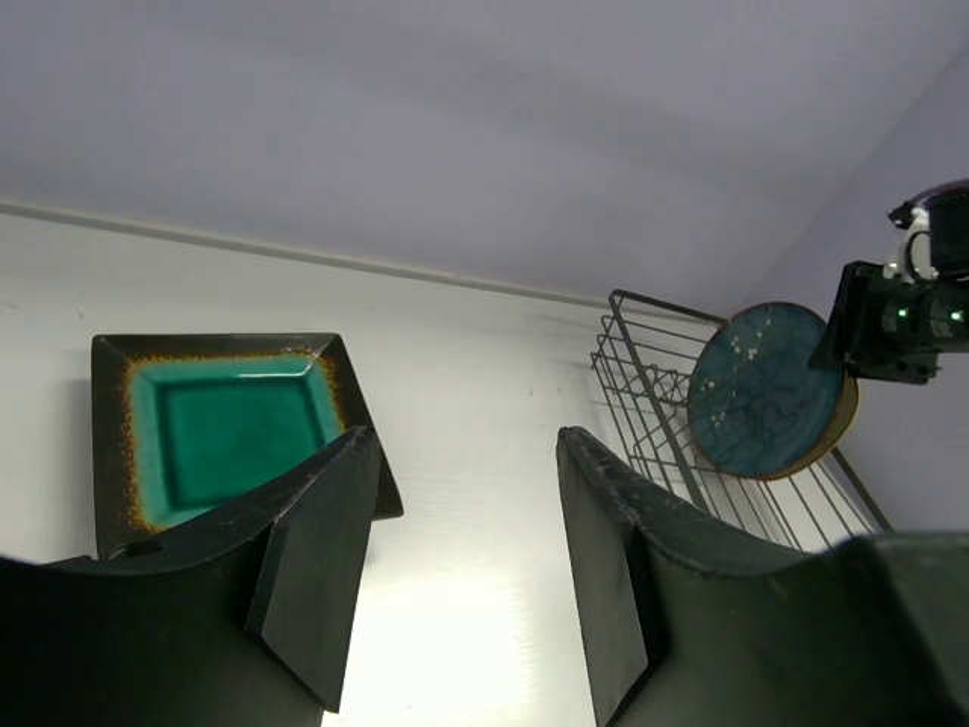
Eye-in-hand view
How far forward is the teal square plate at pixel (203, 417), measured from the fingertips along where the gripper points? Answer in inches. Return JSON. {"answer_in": 7.1}
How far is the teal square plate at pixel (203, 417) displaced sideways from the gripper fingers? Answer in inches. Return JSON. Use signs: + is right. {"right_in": -8.5}
